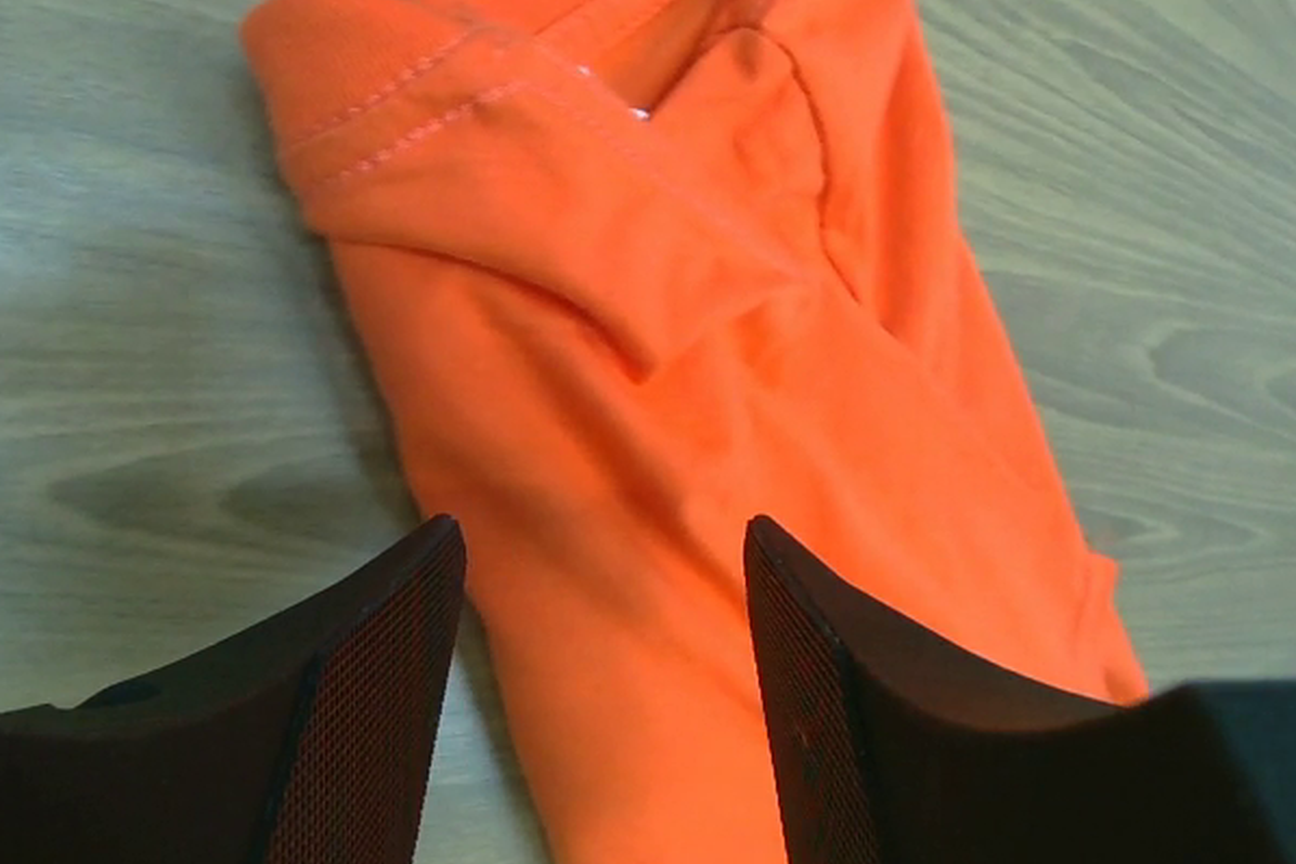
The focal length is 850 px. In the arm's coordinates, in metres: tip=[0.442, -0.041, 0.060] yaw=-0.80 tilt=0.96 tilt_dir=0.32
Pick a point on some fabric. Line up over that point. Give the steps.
Fabric: at (703, 317)
Going straight down, the gripper lands at: (541, 507)
Gap right in the image ≈ 0.033 m
Gap up in the image ≈ 0.039 m
Image right, in the arm's axes = (cos(yaw), sin(yaw)) = (cos(-0.80), sin(-0.80)) = (0.697, -0.717)
Image up, in the arm's axes = (-sin(yaw), cos(yaw)) = (0.717, 0.697)
Move = gap right × image right + gap up × image up = 0.033 × (0.697, -0.717) + 0.039 × (0.717, 0.697) = (0.051, 0.004) m
Target = tip + move = (0.442, -0.041) + (0.051, 0.004) = (0.493, -0.037) m
Length of the move = √(0.051² + 0.004²) = 0.051 m
Lined up already (within 0.02 m)? 0.051 ≥ 0.02, so no
